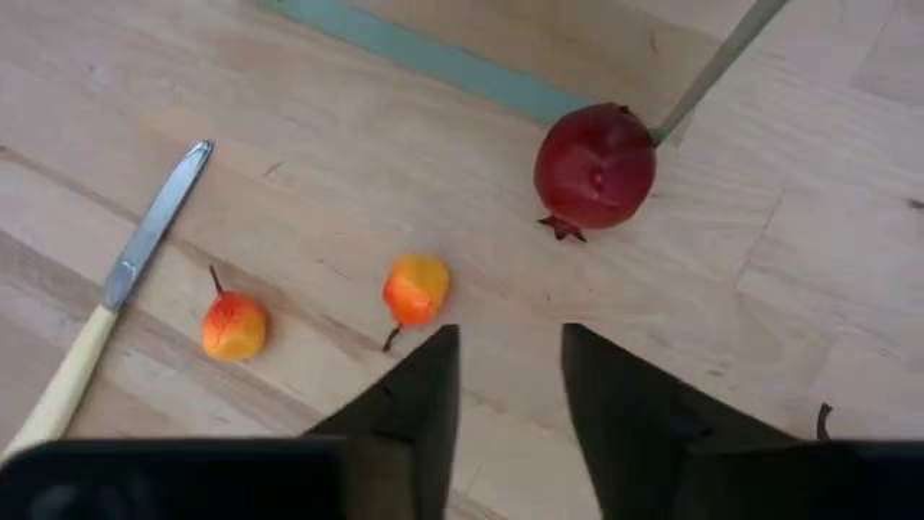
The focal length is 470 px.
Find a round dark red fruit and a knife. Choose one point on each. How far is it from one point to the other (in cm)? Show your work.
Round dark red fruit: pixel (595, 159), depth ≈ 16.6 cm
Knife: pixel (44, 428), depth ≈ 25.7 cm
Gap across the image ≈ 31.0 cm
Depth gap = 25.7 - 16.6 = 9.1 cm
Distance = sqrt(gap across the image^2 + depth gap^2) = sqrt(31.0^2 + 9.1^2) = 32.3 cm
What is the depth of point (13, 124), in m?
0.273
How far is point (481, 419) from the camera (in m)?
0.221
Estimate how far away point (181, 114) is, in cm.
25.0
